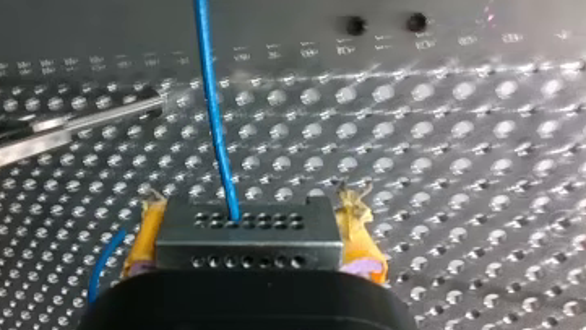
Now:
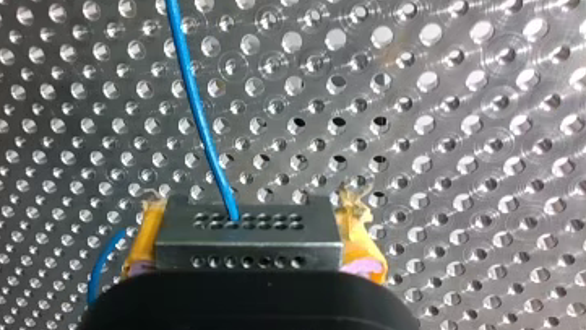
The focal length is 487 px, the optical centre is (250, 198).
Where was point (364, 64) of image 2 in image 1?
out of view
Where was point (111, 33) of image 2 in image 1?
hidden
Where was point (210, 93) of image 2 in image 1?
out of view
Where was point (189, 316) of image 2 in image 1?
on the gripper
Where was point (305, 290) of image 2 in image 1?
on the gripper
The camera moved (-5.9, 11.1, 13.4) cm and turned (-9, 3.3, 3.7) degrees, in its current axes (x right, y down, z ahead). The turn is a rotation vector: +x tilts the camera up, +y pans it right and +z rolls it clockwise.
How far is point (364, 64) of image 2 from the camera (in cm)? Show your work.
Same point in image 1: out of view, so can't triangulate
Estimated depth ≈ 22.2 cm
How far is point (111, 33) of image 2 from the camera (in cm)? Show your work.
Same point in image 1: hidden, so can't triangulate
Estimated depth ≈ 24.9 cm
